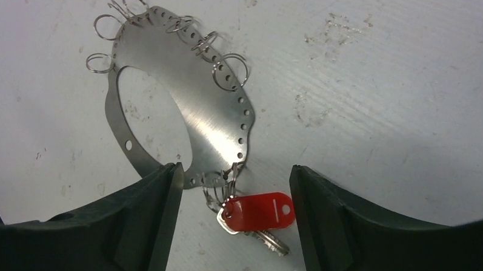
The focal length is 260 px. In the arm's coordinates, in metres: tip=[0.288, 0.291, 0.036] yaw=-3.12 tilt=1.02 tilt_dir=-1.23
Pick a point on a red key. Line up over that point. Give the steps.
Red key: at (260, 212)
Spot straight below the gripper: (255, 167)
Offset right in the picture ≈ 0.004 m
Offset up in the picture ≈ -0.027 m
Picture right, in the arm's axes = (cos(yaw), sin(yaw)) = (cos(-3.12), sin(-3.12)) = (-1.000, -0.022)
Picture up, in the arm's axes = (-sin(yaw), cos(yaw)) = (0.022, -1.000)
Move = offset right · picture right + offset up · picture up = 0.004 · (-1.000, -0.022) + (-0.027) · (0.022, -1.000) = (-0.005, 0.027) m
Target = tip + move = (0.288, 0.291) + (-0.005, 0.027) = (0.283, 0.318) m
Distance to move = √((-0.005)² + 0.027²) = 0.027 m
Lined up before the move (within 0.02 m)? 0.027 ≥ 0.02, so no
